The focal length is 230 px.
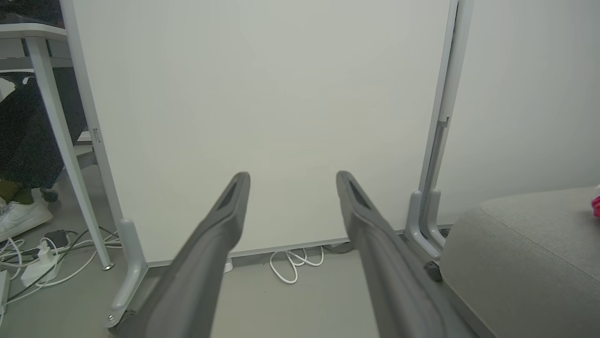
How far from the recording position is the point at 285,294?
0.704 meters

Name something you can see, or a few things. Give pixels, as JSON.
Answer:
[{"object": "power strip", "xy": [39, 262]}]

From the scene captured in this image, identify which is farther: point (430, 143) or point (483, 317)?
point (430, 143)

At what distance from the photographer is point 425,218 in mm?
875

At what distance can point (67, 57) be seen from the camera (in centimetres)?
74.3

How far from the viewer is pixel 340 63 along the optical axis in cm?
63.4

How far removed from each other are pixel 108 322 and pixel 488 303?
2.948 ft

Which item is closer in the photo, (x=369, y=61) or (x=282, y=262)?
(x=369, y=61)

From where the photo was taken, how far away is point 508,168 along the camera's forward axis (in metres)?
0.880

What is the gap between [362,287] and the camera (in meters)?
0.726

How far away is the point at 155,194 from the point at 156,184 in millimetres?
33

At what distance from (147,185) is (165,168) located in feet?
0.251

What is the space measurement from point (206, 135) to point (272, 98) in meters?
0.207

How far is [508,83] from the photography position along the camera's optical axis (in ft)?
2.468

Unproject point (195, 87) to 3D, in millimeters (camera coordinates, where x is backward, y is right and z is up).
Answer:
(-586, -271, 191)

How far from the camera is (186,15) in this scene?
533 mm

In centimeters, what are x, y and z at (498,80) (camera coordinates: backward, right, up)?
(-74.1, 65.9, 26.9)

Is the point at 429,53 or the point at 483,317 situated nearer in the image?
the point at 483,317
